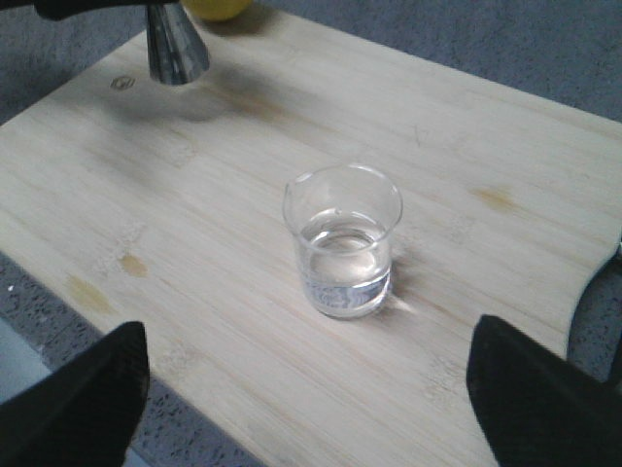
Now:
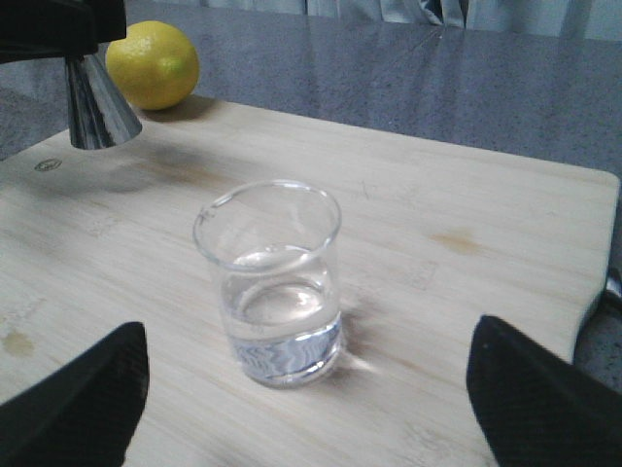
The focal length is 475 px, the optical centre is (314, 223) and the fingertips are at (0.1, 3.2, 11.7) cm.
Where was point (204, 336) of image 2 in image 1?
[279, 271]
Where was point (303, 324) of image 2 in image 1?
[361, 276]
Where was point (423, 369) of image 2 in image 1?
[451, 313]
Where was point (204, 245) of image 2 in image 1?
[288, 217]
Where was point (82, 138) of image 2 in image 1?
[161, 74]
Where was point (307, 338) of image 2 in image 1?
[363, 285]
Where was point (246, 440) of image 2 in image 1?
[315, 356]
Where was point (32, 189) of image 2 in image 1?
[112, 109]
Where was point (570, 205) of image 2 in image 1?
[605, 168]
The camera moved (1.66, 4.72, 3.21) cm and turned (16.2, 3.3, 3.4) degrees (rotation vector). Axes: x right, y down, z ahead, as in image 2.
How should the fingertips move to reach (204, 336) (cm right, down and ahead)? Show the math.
Same point in image 1: (279, 271)
Lens distortion: small
Corrected for the turn = (279, 271) rotated by (-16.2, -3.3, -3.4) degrees = (255, 418)
Disparity in y = 418 - 336 = 82 px
Pixels from centre = 418 - 223 = 195 px
Depth = (focal length * move down - pixels from centre * move ahead) / disparity = (475 * 4.72 - 195 * 3.21) / 82 = (2242 - 625.95) / 82 = 1616.05 / 82 = 19.7 cm
Right of the camera = (x - centre x) * depth / focal length = (204 - 314) * 19.7 / 475 = -4.6 cm
Down from the camera = (y - centre y) * depth / focal length = (336 - 223) * 19.7 / 475 = 4.7 cm
Offset = (right, down, depth) - fingertips = (-4.6, 4.7, 19.7) - (0.1, 3.2, 11.7) = (-4.7, 1.5, 8.0) cm
Would closing now pinch that exact spot? no
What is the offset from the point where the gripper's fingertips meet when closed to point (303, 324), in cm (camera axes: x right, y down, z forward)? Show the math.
Same point in image 1: (361, 276)
Lens distortion: small
Corrected for the turn = (361, 276) rotated by (-16.2, -3.3, -3.4) degrees = (343, 417)
Disparity in y = 417 - 324 = 93 px
Pixels from centre = 417 - 223 = 194 px
Depth = (focal length * move down - pixels from centre * move ahead) / disparity = (475 * 4.72 - 194 * 3.21) / 93 = (2242 - 622.74) / 93 = 1619.26 / 93 = 17.4 cm
Right of the camera = (x - centre x) * depth / focal length = (303 - 314) * 17.4 / 475 = -0.4 cm
Down from the camera = (y - centre y) * depth / focal length = (324 - 223) * 17.4 / 475 = 3.7 cm
Offset = (right, down, depth) - fingertips = (-0.4, 3.7, 17.4) - (0.1, 3.2, 11.7) = (-0.5, 0.5, 5.7) cm
Would closing now pinch that exact spot? no
